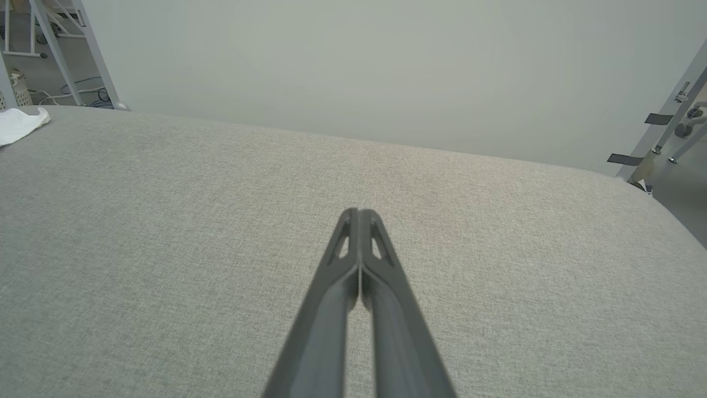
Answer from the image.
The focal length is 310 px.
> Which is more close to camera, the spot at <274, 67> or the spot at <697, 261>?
the spot at <697, 261>
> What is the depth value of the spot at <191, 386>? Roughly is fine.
19 centimetres
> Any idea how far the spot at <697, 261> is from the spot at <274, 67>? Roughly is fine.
69 centimetres
